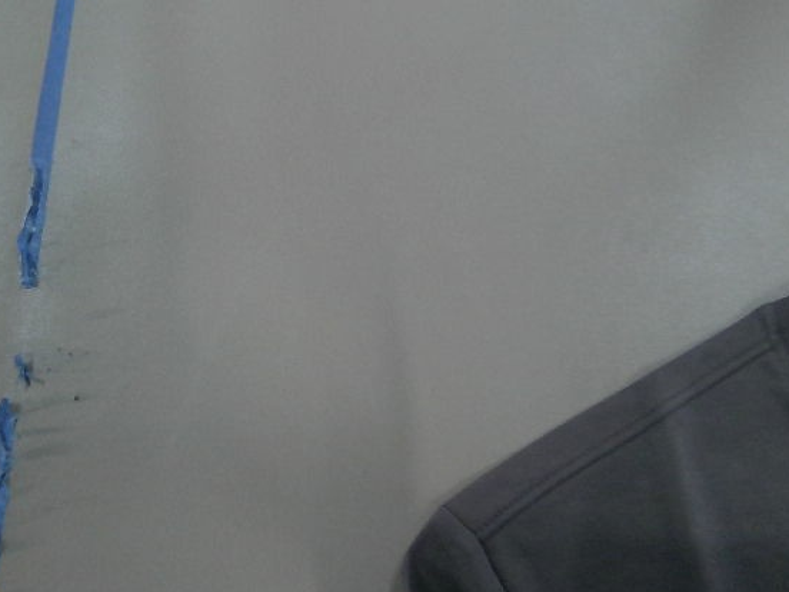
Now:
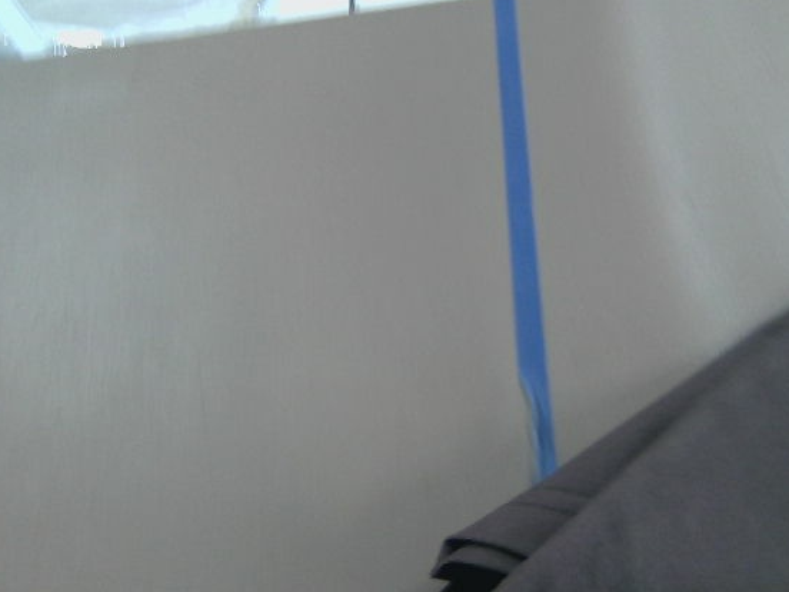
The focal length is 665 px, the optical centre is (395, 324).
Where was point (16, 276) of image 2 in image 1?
out of view
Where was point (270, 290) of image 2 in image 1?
out of view
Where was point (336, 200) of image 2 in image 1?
out of view
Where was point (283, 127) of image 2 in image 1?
out of view
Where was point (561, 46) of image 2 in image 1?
out of view
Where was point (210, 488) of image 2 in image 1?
out of view
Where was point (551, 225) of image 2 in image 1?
[85, 24]
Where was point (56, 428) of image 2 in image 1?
out of view
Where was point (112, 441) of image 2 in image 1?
out of view
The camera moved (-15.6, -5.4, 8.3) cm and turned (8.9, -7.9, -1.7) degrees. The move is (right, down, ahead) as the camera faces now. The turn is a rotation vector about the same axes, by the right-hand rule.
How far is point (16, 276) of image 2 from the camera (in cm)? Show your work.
In image 1: out of view, so can't triangulate
Depth by eye ~ 30.0 cm
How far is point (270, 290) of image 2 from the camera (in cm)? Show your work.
In image 1: out of view, so can't triangulate
Depth by eye ~ 26.9 cm
